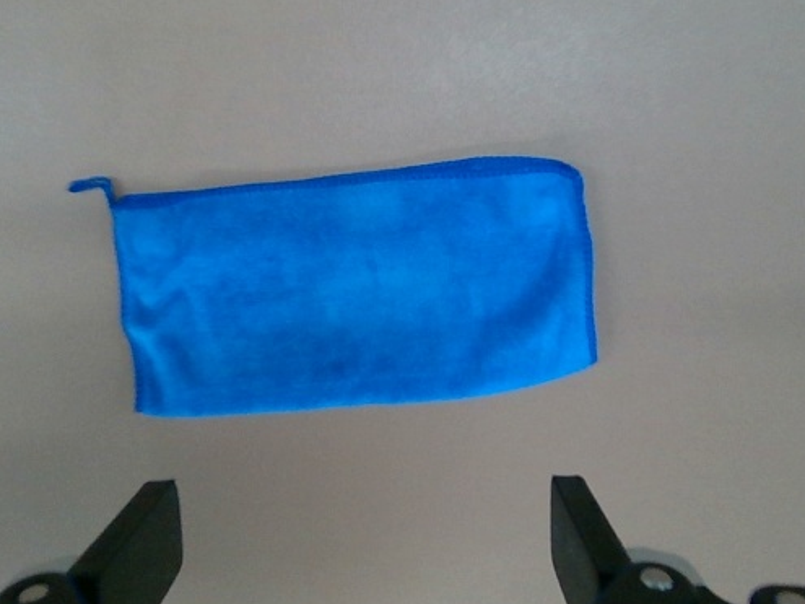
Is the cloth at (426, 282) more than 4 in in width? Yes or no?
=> Yes
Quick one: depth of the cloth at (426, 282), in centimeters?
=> It's about 38.2 cm away.
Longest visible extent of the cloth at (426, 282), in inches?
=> Around 11.3 in, longest side.
